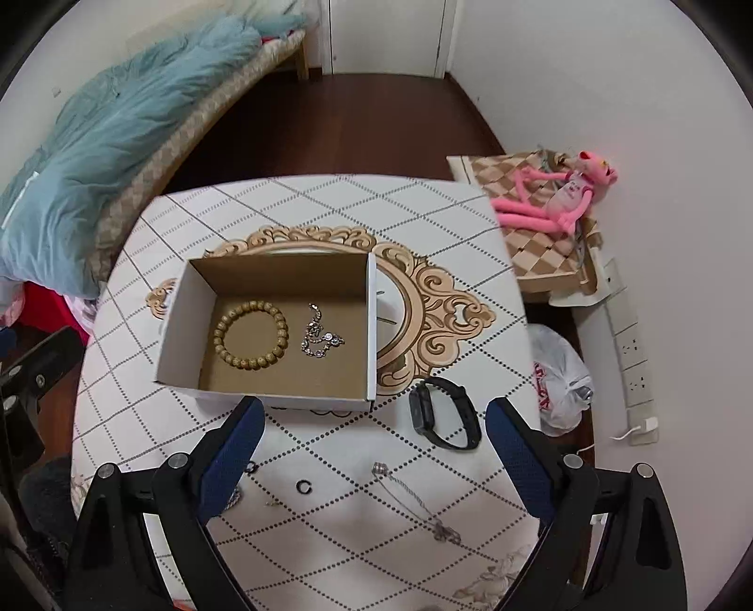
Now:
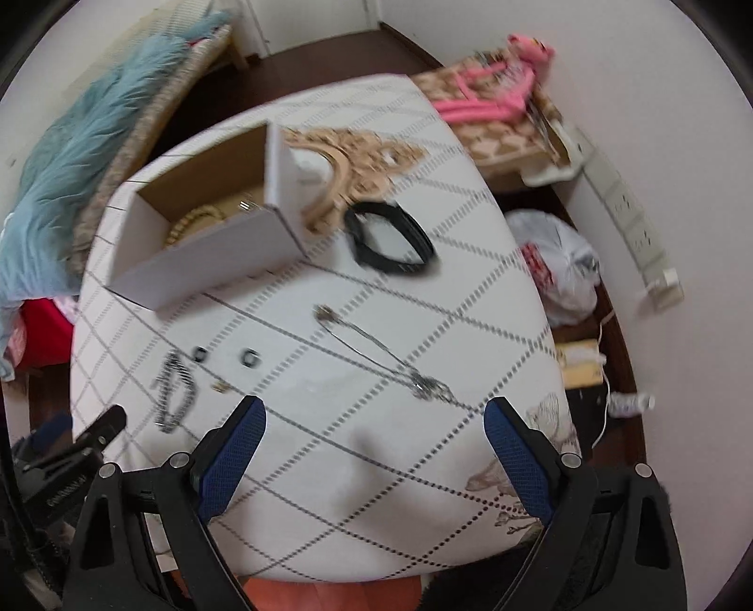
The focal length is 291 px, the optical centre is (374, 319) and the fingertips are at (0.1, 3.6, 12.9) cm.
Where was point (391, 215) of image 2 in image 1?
[455, 395]
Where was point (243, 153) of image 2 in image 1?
[327, 272]
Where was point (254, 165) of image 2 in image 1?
[332, 284]
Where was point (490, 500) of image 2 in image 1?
[466, 604]
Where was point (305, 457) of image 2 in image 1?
[340, 566]
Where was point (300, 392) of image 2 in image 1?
[345, 522]
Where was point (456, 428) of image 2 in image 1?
[457, 561]
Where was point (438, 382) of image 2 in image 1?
[453, 531]
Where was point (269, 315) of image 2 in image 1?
[327, 454]
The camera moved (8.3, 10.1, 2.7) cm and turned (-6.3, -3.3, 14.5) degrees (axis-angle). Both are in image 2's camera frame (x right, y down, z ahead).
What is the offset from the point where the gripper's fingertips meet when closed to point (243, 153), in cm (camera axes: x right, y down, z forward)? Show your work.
Match in image 1: (327, 272)
Lens distortion: too large to triangulate
Estimated depth ≈ 22.8 cm
Right of the camera ≈ -12.7 cm
Down from the camera ≈ -16.2 cm
Offset = (right, down, depth) - fingertips = (-12.7, -16.2, 22.8) - (0.1, 3.6, 12.9) = (-12.8, -19.8, 9.9) cm
Would the fingertips close on that exact spot? no
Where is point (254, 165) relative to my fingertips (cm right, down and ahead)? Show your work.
Match in image 1: (332, 284)
Lens distortion: too large to triangulate
Estimated depth ≈ 24.6 cm
Right of the camera ≈ -12.0 cm
Down from the camera ≈ -15.6 cm
Offset = (right, down, depth) - fingertips = (-12.0, -15.6, 24.6) - (0.1, 3.6, 12.9) = (-12.1, -19.2, 11.7) cm
Would the fingertips close on that exact spot? no
